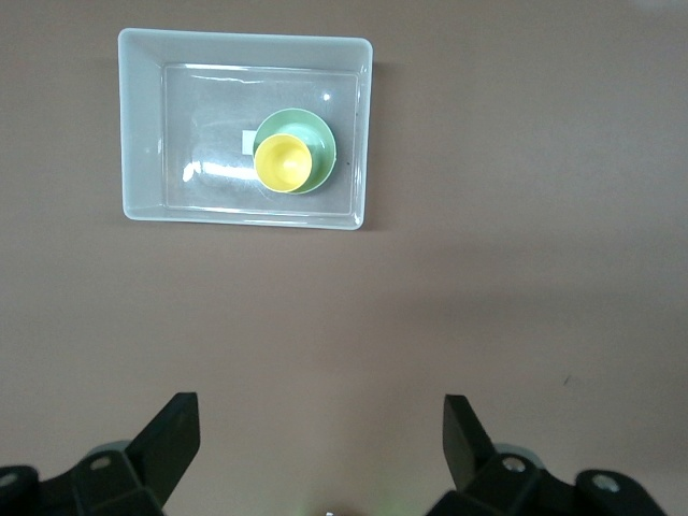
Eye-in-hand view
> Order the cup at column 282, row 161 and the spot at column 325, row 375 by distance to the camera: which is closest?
cup at column 282, row 161
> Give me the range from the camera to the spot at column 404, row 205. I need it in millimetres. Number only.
646
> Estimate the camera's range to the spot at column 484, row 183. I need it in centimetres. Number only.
64.0
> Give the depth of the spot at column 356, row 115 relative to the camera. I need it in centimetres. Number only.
62.5
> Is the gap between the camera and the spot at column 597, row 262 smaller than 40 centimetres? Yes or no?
no
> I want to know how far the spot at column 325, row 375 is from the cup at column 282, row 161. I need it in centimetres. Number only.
35.0
